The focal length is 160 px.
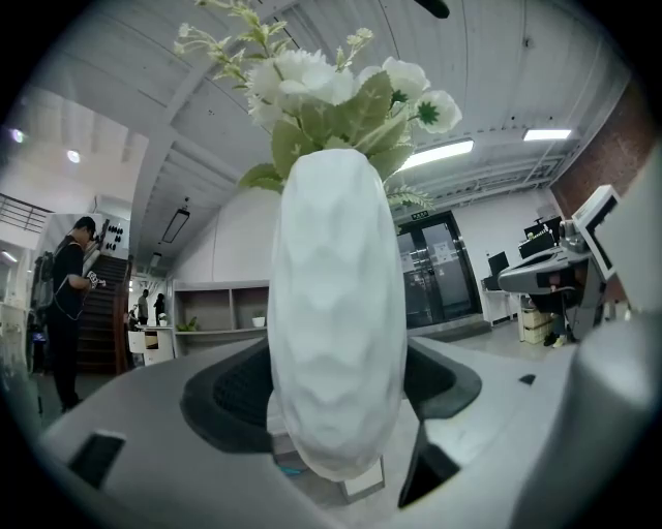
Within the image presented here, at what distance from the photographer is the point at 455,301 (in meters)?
2.70

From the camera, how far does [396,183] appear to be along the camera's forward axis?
7.416ft

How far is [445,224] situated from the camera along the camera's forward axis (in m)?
2.98

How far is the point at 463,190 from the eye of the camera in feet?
8.36

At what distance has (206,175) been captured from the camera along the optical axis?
152.8cm

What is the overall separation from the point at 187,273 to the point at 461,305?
5.57m

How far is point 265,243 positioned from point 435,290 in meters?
3.27

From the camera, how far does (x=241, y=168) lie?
1.50 metres

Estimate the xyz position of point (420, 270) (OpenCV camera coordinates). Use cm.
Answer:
(188.0, 14.9, 310.8)

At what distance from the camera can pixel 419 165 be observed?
1.90 m

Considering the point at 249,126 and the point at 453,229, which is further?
the point at 453,229

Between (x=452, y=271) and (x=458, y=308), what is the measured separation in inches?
31.08

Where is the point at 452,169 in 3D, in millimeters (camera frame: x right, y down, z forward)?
(1949, -1530, 1957)

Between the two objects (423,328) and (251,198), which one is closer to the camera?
(251,198)

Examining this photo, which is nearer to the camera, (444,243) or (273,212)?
(273,212)

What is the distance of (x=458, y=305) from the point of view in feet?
8.74

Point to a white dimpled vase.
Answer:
(337, 310)

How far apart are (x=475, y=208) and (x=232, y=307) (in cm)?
441.0
